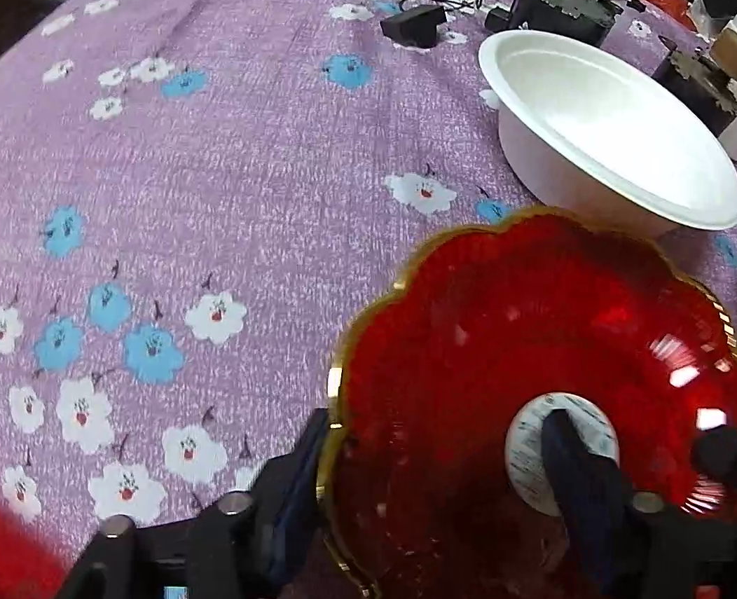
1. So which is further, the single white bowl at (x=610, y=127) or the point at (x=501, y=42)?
The single white bowl at (x=610, y=127) lies farther out.
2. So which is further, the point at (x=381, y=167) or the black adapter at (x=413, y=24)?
The black adapter at (x=413, y=24) lies farther out.
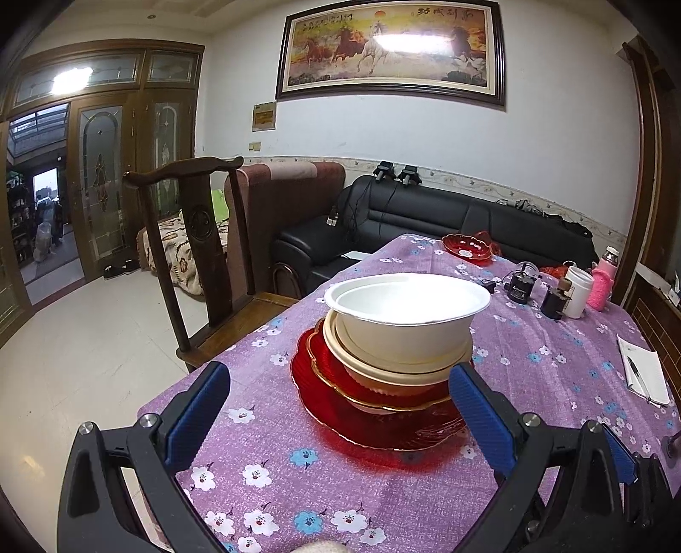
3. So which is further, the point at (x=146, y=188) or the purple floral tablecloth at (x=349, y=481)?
The point at (x=146, y=188) lies farther out.
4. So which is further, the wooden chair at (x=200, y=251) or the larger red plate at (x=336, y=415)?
The wooden chair lies farther out.
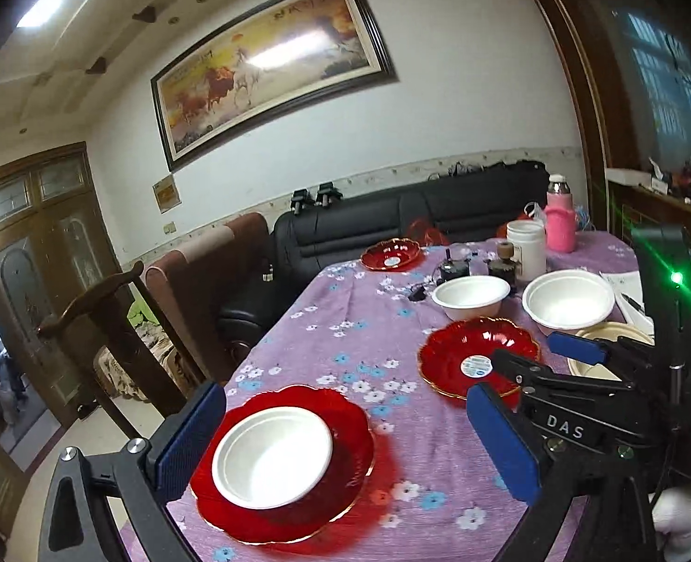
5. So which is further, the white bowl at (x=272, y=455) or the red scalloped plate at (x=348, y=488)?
The white bowl lies farther out.
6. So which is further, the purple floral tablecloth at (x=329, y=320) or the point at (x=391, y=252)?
The point at (x=391, y=252) lies farther out.
